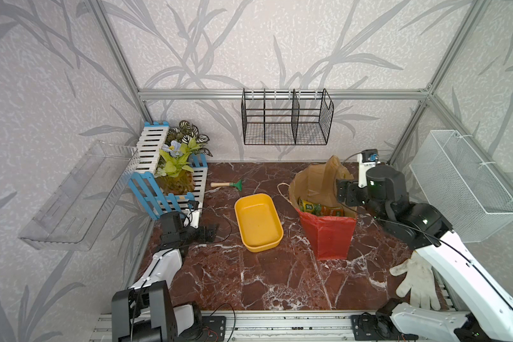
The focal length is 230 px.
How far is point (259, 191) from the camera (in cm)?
112.0
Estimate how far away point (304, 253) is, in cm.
92.0
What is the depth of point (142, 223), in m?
1.029
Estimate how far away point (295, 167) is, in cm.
122.5
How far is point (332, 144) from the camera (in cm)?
120.1
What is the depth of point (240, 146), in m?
1.212
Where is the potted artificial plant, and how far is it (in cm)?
(176, 175), 92.3 cm
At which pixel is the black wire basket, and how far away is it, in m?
(268, 117), 1.076 m
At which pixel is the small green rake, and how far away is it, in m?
(239, 185), 1.161 m
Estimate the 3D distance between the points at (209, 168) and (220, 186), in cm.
13.7
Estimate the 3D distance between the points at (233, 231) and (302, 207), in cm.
30.4
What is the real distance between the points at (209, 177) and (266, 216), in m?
0.376
